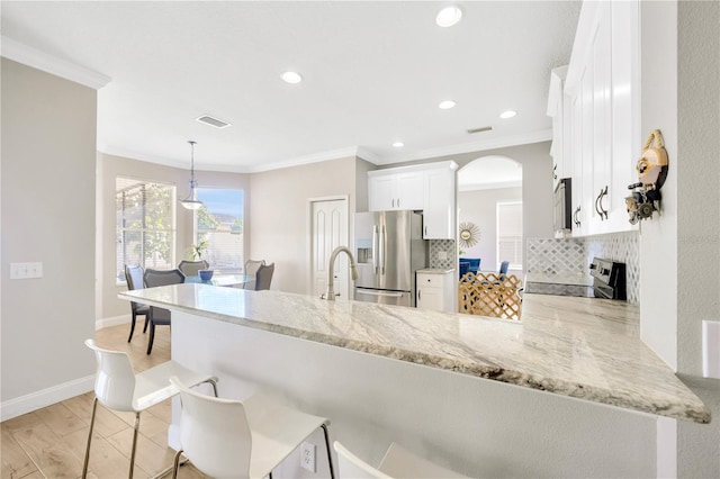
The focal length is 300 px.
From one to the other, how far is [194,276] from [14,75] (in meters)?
2.87

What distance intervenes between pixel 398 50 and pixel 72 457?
326 cm

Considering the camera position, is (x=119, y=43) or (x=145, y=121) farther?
(x=145, y=121)

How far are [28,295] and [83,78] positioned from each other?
171 centimetres

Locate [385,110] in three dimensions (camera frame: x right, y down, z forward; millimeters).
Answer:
(262, -1335, 3143)

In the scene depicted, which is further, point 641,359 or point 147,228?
point 147,228

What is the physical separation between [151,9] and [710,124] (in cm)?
251

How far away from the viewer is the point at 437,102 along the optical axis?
295cm

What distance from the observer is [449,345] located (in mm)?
748

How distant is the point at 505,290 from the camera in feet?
15.0

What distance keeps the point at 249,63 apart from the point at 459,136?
2664 mm

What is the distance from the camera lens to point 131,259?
4680 millimetres

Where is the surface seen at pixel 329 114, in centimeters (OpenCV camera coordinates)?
(-33, -133, 322)

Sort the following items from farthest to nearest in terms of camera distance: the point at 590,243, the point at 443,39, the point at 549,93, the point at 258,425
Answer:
the point at 590,243, the point at 549,93, the point at 443,39, the point at 258,425

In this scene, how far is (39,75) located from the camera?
2234mm

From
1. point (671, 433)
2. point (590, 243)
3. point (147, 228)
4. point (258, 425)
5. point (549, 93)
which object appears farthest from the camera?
point (147, 228)

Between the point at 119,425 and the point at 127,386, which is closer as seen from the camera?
the point at 127,386

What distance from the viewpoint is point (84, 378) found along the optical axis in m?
2.43

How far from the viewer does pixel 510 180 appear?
7.05 metres

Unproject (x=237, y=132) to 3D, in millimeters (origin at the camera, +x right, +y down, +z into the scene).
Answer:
(-1511, -1330, 3754)

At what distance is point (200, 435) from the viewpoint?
0.87 meters

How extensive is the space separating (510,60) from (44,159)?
11.6ft

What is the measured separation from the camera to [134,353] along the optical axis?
10.9 feet
